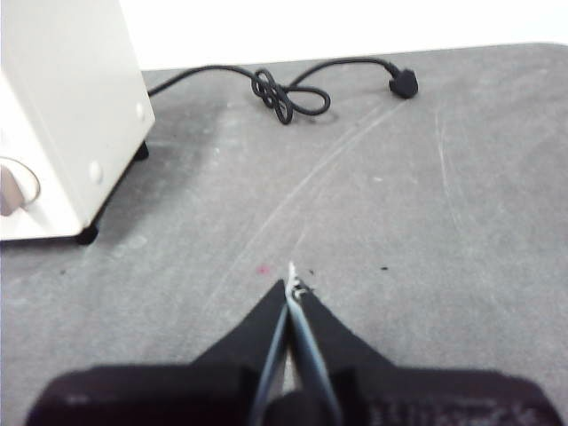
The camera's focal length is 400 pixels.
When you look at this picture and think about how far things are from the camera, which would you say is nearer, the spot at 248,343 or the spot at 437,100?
spot at 248,343

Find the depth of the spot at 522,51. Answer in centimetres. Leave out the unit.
58.7

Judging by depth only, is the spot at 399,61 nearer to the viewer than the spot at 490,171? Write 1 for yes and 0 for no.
0

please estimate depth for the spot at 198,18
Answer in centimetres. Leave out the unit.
62.4

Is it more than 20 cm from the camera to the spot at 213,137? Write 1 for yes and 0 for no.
1

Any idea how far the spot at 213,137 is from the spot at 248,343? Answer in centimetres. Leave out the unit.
39.0

